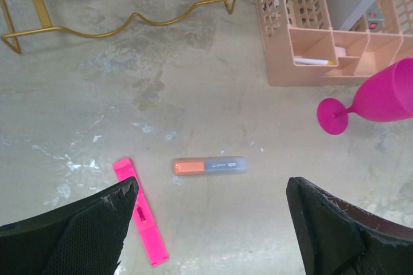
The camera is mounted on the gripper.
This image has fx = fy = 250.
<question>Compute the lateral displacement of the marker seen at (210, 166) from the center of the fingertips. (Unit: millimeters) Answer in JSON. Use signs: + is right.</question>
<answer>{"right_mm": -23}</answer>
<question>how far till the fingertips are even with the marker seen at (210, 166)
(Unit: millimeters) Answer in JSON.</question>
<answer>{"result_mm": 149}</answer>
